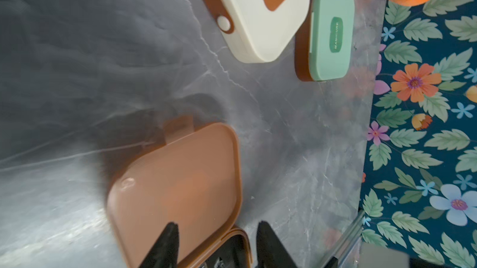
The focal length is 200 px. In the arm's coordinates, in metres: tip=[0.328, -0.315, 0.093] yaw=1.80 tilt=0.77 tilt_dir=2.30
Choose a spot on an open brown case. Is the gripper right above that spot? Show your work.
Open brown case: pixel (180, 174)
Spot straight below the gripper: (158, 181)
Error right in the picture: about 0.017 m
Error up in the picture: about 0.000 m
Picture right, in the arm's axes = (cos(yaw), sin(yaw)) = (cos(1.80), sin(1.80)) = (-0.227, 0.974)
Picture up, in the arm's axes = (-sin(yaw), cos(yaw)) = (-0.974, -0.227)
Move = error right * picture right + error up * picture up = 0.017 * (-0.227, 0.974) + 0.000 * (-0.974, -0.227) = (-0.004, 0.017) m
New position = tip + move = (0.328, -0.315) + (-0.004, 0.017) = (0.324, -0.298) m
Distance to move = sqrt((-0.004)^2 + 0.017^2) = 0.017 m
Lined up (within 0.02 m)? 0.017 < 0.02, so yes
